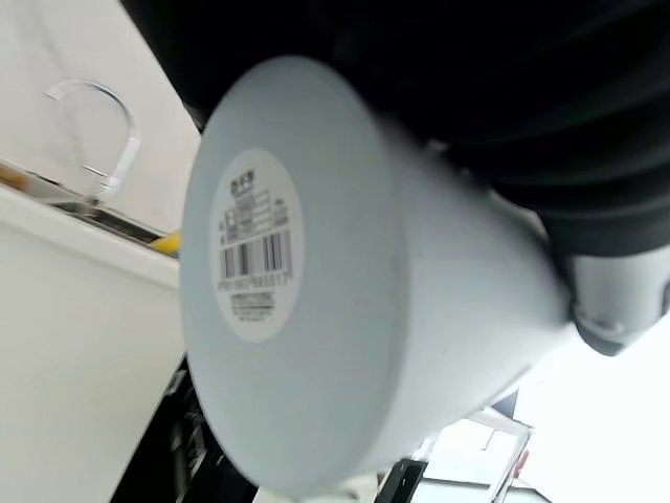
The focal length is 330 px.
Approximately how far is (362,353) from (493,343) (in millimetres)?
32

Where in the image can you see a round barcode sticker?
(254, 243)

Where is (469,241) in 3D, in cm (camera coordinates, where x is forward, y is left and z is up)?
(6.5, -2.5, 0.5)

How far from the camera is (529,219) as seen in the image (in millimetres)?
76

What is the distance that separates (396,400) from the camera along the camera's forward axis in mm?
55

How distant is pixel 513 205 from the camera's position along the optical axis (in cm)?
6.9

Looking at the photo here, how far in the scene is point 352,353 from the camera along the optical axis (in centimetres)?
5.8

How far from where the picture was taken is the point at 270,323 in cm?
7.0

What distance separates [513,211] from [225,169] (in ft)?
0.219

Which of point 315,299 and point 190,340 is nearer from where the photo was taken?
point 315,299

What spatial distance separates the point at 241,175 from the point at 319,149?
0.075 ft

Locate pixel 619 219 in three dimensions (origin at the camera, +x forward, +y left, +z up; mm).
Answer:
(66, -57, 10)

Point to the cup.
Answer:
(314, 303)

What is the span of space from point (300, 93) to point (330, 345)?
4.7 cm

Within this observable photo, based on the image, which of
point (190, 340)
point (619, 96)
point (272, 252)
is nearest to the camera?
point (619, 96)

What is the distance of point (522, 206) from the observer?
66mm

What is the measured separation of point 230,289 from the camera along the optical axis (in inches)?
3.04

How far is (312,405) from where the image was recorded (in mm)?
63

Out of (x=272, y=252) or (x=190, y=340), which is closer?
(x=272, y=252)
